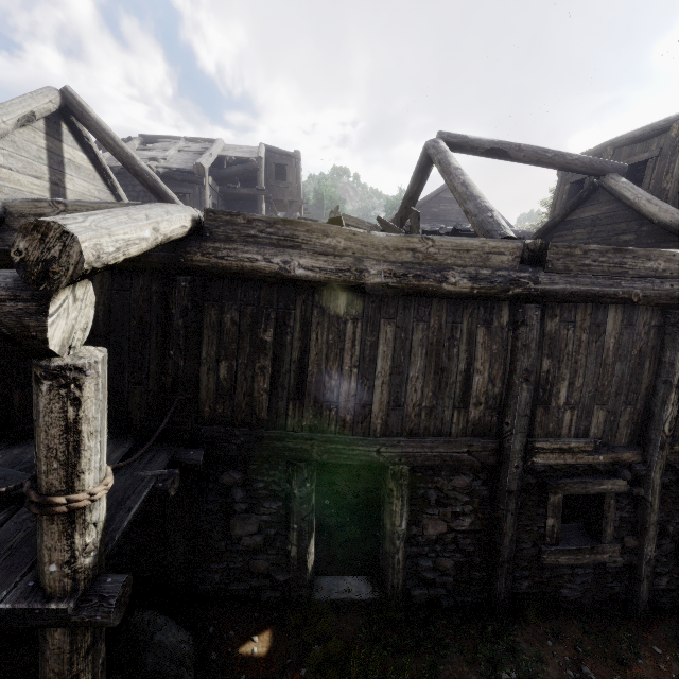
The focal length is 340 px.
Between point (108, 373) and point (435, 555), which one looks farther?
point (435, 555)

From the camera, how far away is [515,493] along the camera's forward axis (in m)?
5.12

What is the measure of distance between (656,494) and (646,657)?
232 centimetres

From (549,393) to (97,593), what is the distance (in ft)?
18.6

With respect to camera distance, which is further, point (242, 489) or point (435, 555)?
point (435, 555)

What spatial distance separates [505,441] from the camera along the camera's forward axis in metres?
5.04

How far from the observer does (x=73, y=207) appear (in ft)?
13.7

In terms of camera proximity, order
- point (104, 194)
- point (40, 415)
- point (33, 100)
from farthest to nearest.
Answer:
point (104, 194) → point (33, 100) → point (40, 415)

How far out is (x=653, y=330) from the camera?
16.7 ft

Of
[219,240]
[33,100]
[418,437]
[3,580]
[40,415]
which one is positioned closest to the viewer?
[40,415]

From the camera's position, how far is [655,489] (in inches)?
212

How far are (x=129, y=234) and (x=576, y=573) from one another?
7812mm

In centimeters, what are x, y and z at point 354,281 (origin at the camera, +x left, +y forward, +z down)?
(-21, 454, -77)

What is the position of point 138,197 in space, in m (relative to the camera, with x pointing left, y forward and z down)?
(9.63, 16.27, -6.79)

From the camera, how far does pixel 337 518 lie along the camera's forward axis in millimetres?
7000

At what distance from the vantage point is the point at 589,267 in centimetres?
486

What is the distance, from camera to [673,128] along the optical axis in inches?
385

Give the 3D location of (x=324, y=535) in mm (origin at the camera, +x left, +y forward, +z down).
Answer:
(295, 6508, 3752)

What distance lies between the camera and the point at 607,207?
29.3 ft

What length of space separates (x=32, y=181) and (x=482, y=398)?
1020 cm

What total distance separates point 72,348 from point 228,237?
2.39m

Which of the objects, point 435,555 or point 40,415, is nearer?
point 40,415

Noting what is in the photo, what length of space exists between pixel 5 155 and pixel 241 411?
7447 mm
